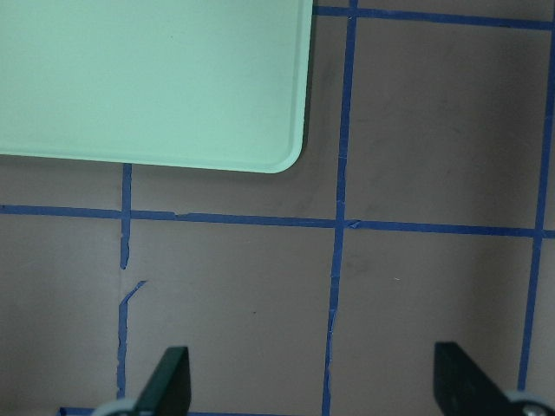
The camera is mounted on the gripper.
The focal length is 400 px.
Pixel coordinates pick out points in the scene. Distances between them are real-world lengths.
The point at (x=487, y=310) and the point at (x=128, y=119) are 47cm apart.
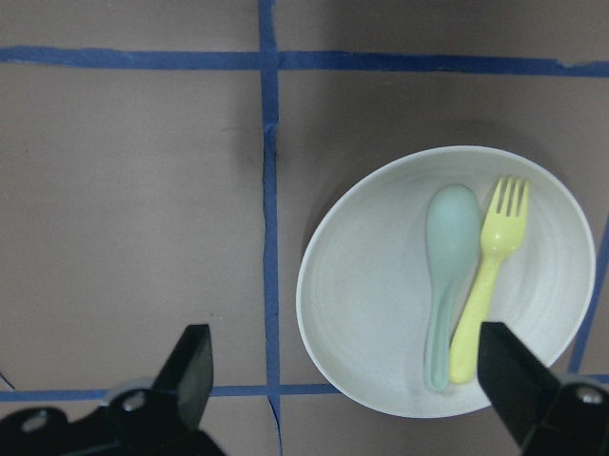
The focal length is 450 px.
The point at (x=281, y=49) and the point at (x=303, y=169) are 7cm apart.
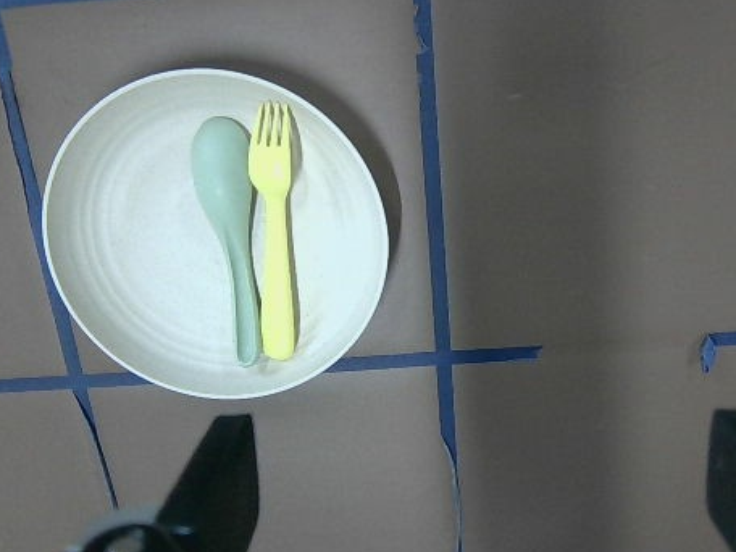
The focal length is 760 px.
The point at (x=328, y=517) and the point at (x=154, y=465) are 12cm apart.
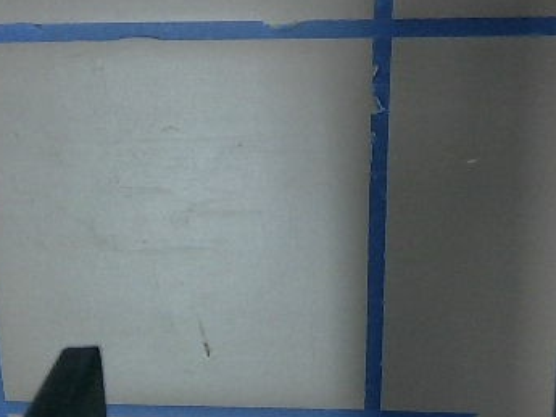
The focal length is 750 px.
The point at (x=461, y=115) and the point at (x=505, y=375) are 16cm apart.
